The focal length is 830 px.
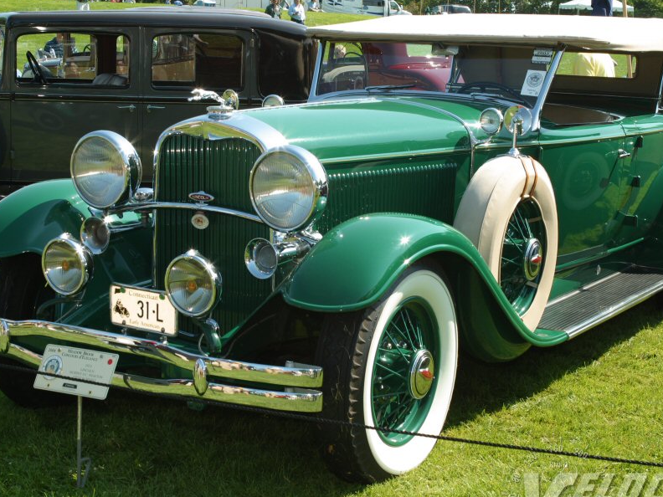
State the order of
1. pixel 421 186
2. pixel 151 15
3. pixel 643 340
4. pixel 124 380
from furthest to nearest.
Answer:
1. pixel 151 15
2. pixel 643 340
3. pixel 421 186
4. pixel 124 380

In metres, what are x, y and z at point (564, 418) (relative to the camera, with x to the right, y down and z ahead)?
(1.09, 0.79, 3.82)

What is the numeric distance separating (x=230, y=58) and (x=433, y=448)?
16.1 ft

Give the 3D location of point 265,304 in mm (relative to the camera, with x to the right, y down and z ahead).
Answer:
(-247, 213, 3128)

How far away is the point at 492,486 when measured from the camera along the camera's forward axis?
316cm

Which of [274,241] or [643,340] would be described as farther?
[643,340]

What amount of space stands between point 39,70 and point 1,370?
15.0ft

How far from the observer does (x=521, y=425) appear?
3743 millimetres

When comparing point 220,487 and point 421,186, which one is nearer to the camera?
point 220,487

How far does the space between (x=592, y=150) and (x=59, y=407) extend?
3.14 meters

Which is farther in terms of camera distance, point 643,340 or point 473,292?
point 643,340

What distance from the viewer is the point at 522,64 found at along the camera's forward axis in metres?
4.33

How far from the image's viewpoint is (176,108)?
7.37 metres

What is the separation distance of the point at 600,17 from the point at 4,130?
17.3 feet

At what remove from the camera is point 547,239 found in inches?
162

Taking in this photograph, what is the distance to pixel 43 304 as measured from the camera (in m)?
3.53

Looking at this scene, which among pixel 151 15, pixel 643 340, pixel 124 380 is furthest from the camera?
pixel 151 15

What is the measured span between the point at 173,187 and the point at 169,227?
0.17 metres

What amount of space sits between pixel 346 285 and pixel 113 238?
128 centimetres

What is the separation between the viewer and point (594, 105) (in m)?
5.66

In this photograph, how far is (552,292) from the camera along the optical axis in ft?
15.1

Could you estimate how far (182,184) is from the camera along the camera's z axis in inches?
133

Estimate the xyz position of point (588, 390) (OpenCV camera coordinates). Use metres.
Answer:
(1.31, 0.72, 4.18)
